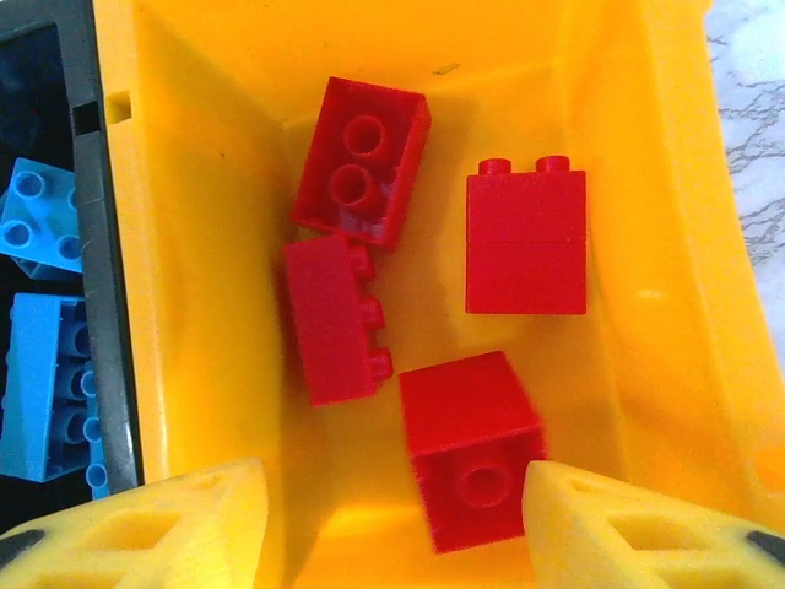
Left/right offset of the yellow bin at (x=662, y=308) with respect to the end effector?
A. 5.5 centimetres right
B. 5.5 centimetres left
A
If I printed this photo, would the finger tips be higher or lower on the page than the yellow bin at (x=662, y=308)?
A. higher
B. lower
B
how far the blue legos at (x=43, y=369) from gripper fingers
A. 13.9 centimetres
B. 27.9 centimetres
A
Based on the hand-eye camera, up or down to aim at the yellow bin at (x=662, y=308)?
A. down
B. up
B
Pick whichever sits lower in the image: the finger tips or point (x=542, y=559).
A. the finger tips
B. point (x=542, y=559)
B
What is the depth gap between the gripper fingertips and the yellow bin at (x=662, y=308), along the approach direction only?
2.1 centimetres
